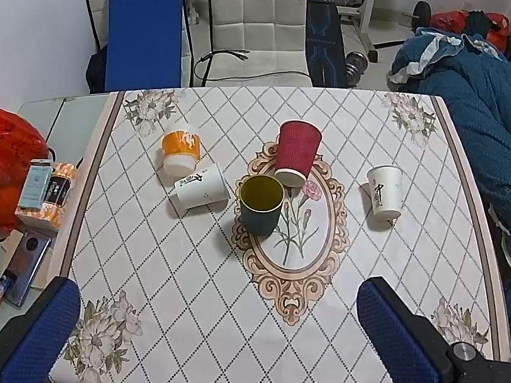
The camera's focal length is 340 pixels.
<question>If the image were flipped horizontally, which would be further left, the red ribbed paper cup at pixel (298, 137) or the white paper cup at pixel (384, 179)?</question>
<answer>the white paper cup</answer>
<question>Of the left or right border of the picture, which does the white paper cup at pixel (384, 179) sit away from?</question>
<answer>left</answer>
